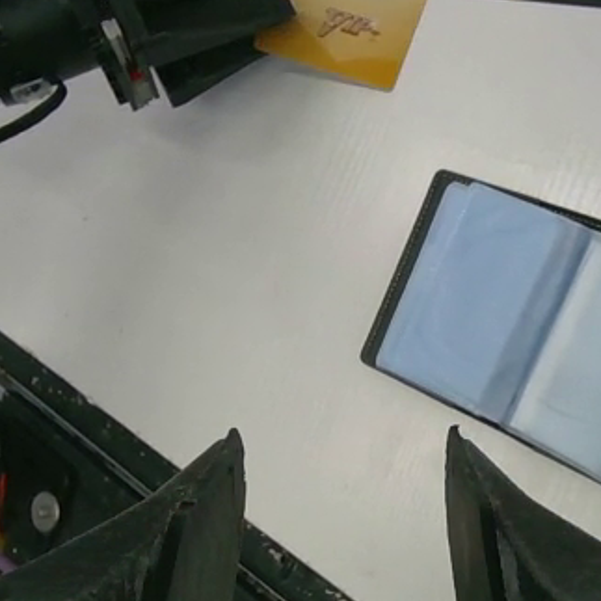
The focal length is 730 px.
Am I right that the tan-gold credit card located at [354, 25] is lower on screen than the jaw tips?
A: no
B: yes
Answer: A
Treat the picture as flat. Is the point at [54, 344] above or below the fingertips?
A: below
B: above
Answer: B
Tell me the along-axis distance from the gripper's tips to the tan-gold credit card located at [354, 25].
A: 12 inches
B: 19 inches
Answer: A
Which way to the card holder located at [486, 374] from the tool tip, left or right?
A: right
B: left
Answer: A
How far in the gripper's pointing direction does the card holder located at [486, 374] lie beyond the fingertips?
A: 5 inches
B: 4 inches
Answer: A
